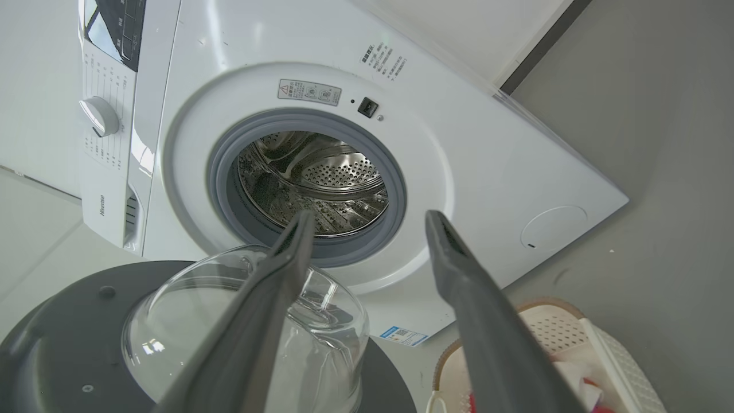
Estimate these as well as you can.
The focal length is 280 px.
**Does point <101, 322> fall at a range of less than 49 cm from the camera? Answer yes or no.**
yes

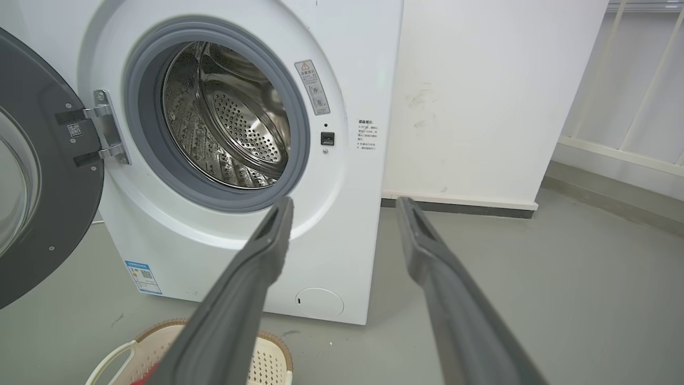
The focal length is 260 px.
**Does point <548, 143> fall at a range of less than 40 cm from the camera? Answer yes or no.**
no

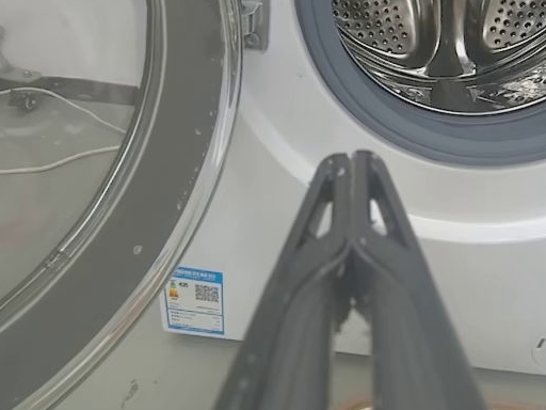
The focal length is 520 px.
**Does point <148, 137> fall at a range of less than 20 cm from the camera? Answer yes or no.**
no

